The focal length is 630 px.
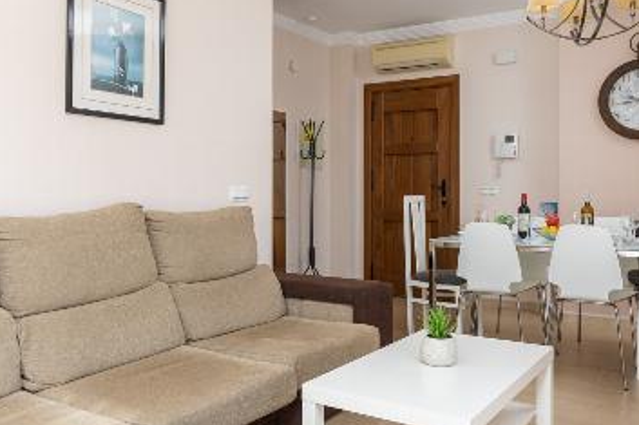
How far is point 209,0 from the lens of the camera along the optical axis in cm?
352

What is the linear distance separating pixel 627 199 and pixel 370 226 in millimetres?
2432

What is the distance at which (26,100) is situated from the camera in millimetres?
2635

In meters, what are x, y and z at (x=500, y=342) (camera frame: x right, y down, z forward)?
(0.75, 0.54, 2.59)

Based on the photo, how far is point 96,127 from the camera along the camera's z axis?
293 centimetres

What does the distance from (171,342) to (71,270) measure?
51cm

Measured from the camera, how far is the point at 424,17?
5.79 meters

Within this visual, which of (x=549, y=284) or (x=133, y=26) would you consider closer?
(x=133, y=26)

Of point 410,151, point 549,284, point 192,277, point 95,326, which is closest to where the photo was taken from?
point 95,326

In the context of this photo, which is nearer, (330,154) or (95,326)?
(95,326)

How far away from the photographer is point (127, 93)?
3057 millimetres

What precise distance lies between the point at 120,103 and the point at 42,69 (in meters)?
0.41

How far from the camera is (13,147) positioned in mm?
2589

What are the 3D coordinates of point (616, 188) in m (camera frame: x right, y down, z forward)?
(2.33, -0.19, 4.92)

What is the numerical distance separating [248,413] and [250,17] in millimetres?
2519

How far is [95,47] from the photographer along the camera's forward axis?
2.90m

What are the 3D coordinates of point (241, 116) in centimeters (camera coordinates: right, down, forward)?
(-47, -58, 379)

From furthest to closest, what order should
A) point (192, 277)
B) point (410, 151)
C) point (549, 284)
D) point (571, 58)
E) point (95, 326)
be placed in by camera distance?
1. point (410, 151)
2. point (571, 58)
3. point (549, 284)
4. point (192, 277)
5. point (95, 326)

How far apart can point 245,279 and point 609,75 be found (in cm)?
350

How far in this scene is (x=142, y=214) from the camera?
2.79 metres

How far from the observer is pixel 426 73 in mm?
6045

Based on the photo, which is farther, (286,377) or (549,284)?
(549,284)

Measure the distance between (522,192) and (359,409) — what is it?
13.3 ft
